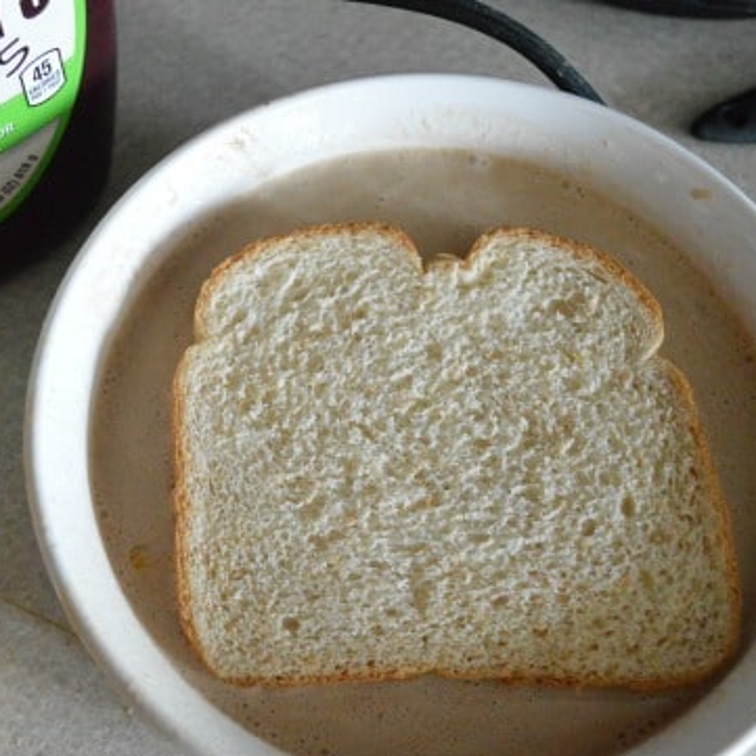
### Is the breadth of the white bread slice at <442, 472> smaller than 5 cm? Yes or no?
no

